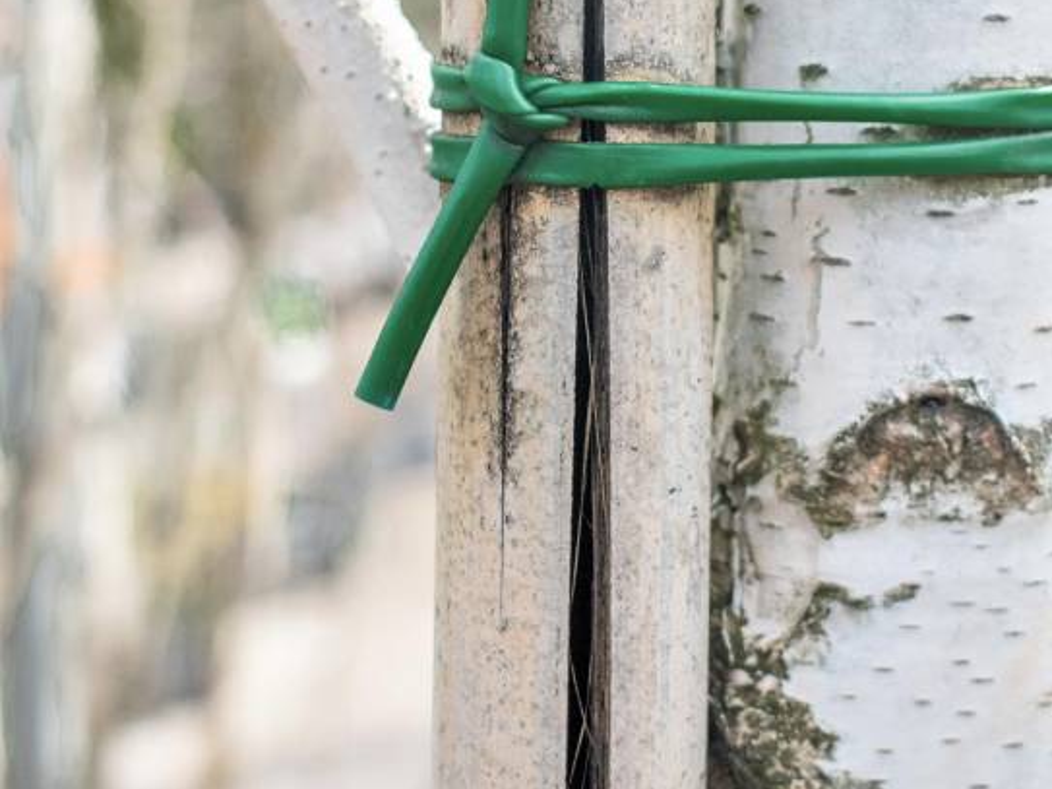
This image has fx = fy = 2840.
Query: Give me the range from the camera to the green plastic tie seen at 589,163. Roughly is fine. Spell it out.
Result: fifty-three centimetres
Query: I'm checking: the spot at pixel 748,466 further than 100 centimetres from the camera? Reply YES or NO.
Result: NO
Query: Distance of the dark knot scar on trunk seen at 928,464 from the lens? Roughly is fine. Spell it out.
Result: fifty-five centimetres
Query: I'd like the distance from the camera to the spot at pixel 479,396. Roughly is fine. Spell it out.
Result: fifty-four centimetres
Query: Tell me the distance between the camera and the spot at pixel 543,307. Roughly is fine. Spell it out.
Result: fifty-three centimetres
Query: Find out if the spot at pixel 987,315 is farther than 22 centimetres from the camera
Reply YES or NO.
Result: YES
